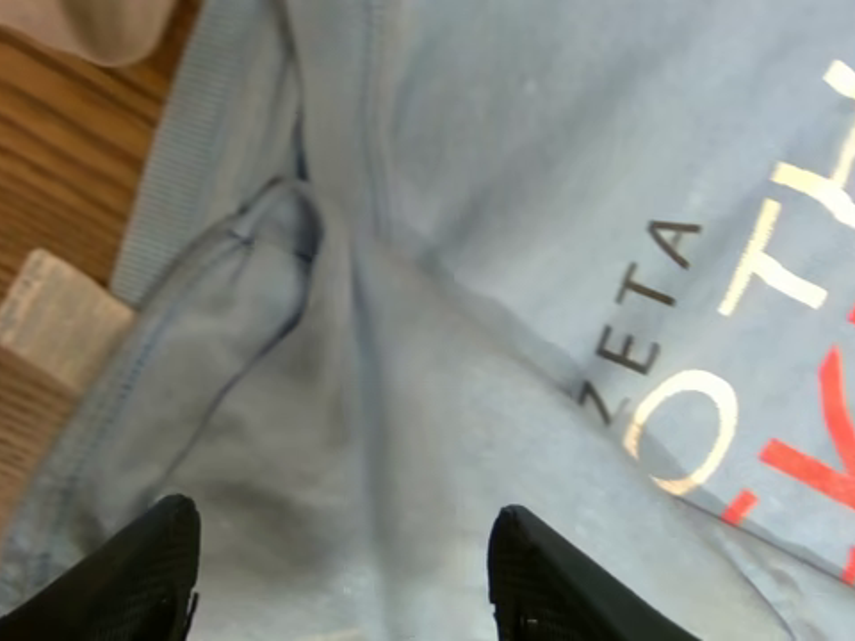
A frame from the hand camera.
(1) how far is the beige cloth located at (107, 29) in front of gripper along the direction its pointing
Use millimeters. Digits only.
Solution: 56
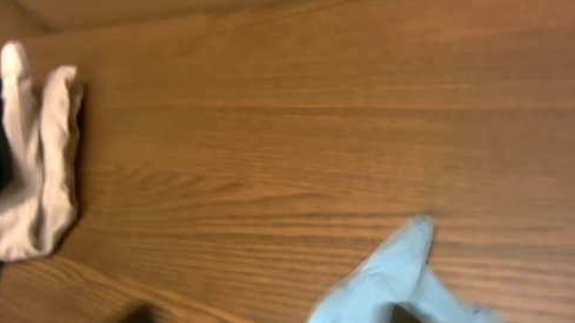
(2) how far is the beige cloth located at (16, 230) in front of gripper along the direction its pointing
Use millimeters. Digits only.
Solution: 300
